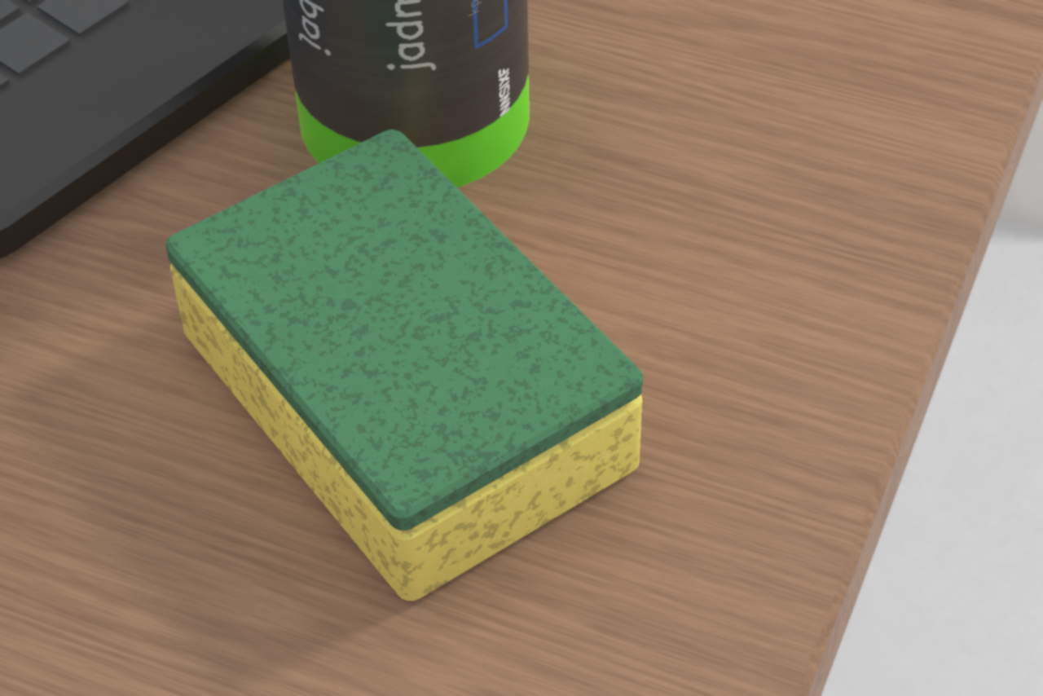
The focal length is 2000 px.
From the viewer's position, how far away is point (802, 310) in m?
0.441

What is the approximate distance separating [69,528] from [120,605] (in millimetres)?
23

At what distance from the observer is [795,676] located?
380 mm

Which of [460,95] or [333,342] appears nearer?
[333,342]

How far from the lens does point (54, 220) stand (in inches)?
18.09

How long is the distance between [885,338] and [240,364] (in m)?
0.139

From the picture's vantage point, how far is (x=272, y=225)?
1.375 feet

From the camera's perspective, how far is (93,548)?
40.2 centimetres

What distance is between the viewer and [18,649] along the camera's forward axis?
1.269ft

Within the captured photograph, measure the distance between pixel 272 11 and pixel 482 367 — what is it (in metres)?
0.144

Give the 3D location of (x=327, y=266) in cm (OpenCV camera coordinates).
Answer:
(-4.0, -1.7, 41.1)

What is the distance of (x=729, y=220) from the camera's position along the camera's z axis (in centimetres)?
46.0

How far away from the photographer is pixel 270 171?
18.64 inches

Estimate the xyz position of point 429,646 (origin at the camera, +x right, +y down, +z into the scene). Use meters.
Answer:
(-0.018, 0.058, 0.386)

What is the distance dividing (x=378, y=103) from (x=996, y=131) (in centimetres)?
14.9

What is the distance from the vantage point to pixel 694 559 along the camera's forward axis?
398 millimetres

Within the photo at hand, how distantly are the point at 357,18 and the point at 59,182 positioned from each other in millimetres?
82

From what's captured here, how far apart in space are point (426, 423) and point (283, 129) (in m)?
0.126

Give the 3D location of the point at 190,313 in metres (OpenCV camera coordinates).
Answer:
(-0.070, -0.007, 0.425)

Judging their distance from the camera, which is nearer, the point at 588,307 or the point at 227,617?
the point at 227,617
